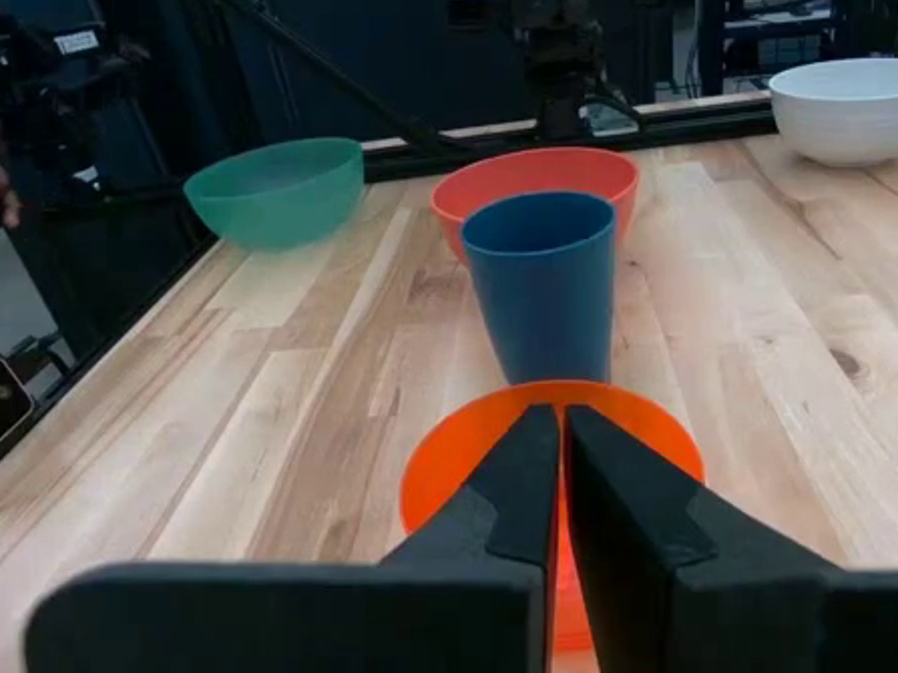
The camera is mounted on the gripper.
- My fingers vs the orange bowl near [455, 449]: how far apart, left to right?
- Around 2.9 centimetres left.
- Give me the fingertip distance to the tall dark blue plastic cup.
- It's 19.3 centimetres.
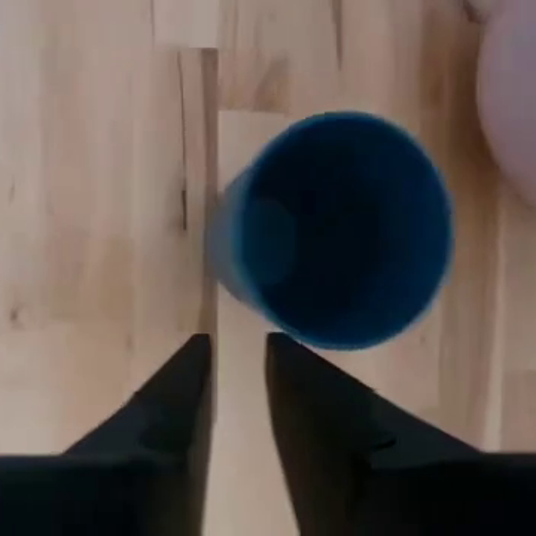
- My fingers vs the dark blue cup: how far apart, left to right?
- Around 5.4 centimetres right.
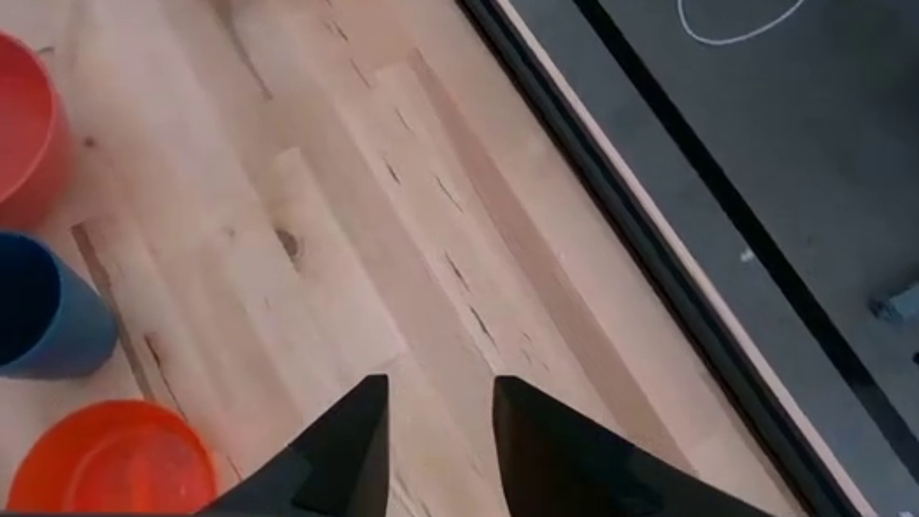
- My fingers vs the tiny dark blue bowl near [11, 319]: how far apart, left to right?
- Around 24.3 centimetres left.
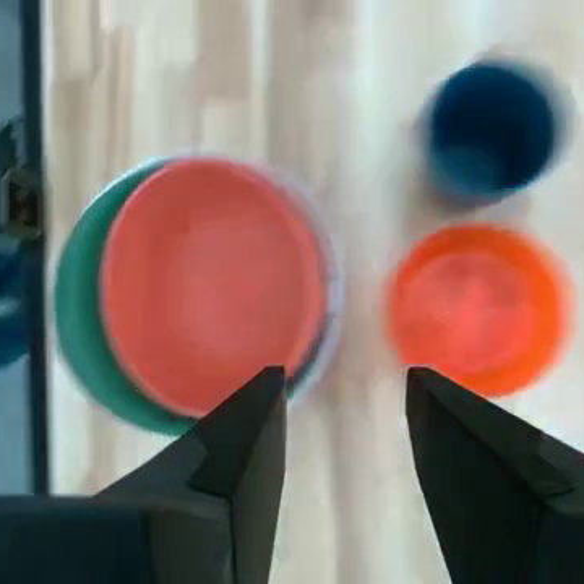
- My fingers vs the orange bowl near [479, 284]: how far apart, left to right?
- Around 12.7 centimetres right.
